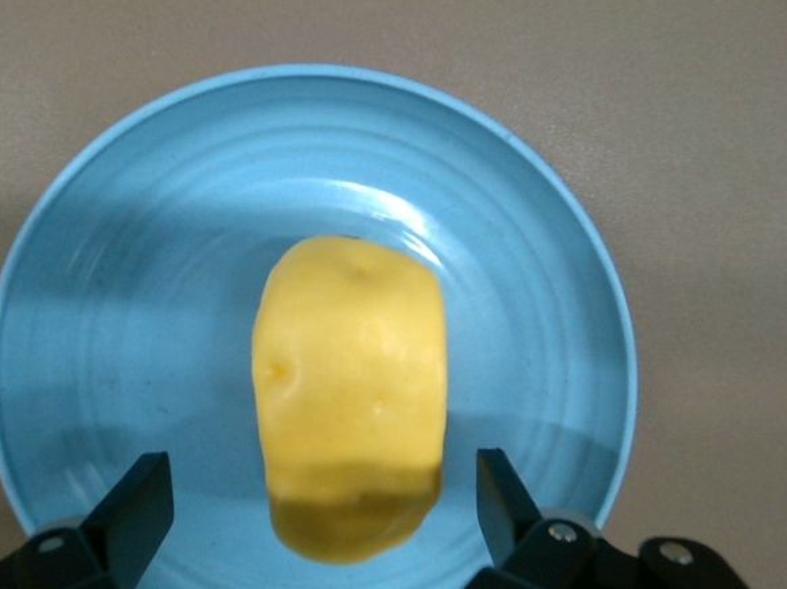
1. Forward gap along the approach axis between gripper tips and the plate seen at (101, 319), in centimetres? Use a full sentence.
Looking down the gripper's axis, the fingertips are behind the plate seen at (101, 319) by 0.7 cm.
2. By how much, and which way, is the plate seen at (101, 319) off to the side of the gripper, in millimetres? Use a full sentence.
Laterally, the plate seen at (101, 319) lies away from the gripper tips by 71 mm left.
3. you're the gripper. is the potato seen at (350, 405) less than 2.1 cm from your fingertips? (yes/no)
No.
